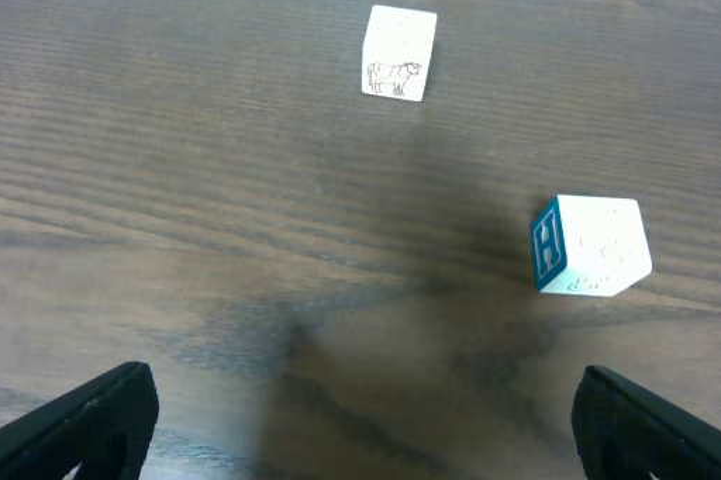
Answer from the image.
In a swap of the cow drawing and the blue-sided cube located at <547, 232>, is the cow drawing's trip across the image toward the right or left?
right
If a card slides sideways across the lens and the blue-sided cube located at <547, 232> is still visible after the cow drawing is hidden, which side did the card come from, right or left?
left
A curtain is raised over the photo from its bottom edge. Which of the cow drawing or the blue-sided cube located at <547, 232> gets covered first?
the blue-sided cube
